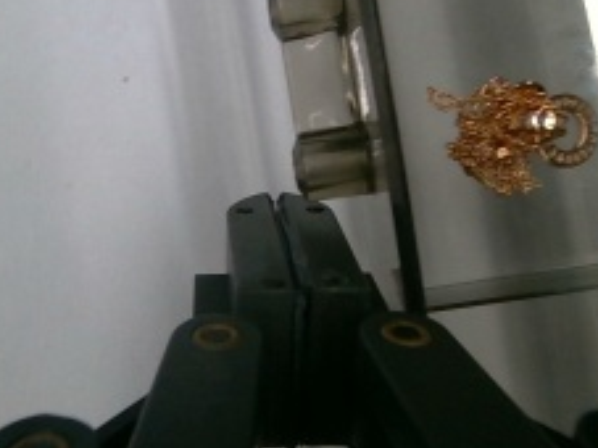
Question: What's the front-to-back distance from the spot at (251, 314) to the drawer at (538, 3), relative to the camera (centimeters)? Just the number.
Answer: 5.9

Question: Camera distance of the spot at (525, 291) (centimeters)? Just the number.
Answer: 13.6

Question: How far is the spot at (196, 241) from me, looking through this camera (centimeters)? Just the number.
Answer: 12.6

